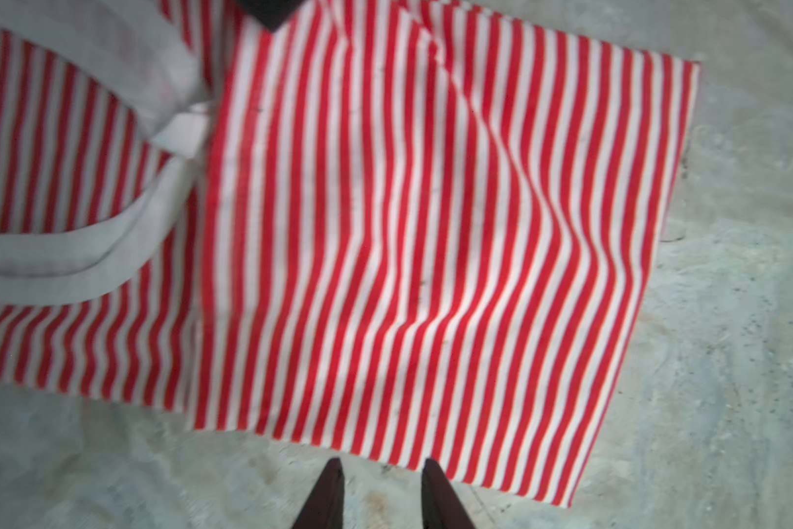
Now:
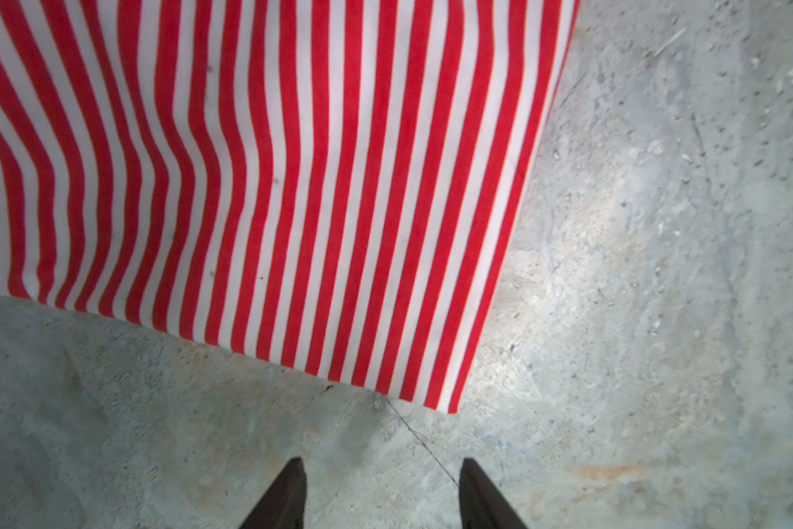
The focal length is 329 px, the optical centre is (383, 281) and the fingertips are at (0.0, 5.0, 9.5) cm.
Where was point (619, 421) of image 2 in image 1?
out of view
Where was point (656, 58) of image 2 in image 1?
[713, 348]
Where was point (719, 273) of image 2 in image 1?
[748, 477]
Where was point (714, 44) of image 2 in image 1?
[747, 343]
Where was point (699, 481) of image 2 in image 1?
out of view
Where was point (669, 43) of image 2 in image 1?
[721, 341]
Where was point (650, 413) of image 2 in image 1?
out of view
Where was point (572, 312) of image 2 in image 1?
[654, 501]
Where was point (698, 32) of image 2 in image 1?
[738, 335]
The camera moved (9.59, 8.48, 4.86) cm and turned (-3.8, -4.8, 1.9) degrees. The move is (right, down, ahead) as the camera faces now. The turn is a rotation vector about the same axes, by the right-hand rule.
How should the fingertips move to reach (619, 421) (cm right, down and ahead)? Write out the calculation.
In image 1: out of view, so can't triangulate
Depth by eye ≈ 13.4 cm
Right of the camera ≈ 9.6 cm
Down from the camera ≈ 5.3 cm
Offset = (right, down, depth) - fingertips = (9.6, 5.3, 13.4) - (0.0, 5.0, 9.5) = (9.6, 0.3, 3.9) cm
If I closed now, would that point be between the fingertips? no
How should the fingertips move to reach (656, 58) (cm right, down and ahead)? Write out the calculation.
In image 1: (713, 348)
Lens distortion: small, but non-square pixels can throw off triangulation
Depth by eye ≈ 10.9 cm
Right of the camera ≈ 9.1 cm
Down from the camera ≈ -6.9 cm
Offset = (right, down, depth) - fingertips = (9.1, -6.9, 10.9) - (0.0, 5.0, 9.5) = (9.1, -11.9, 1.4) cm
If I closed now, would that point be between the fingertips? no
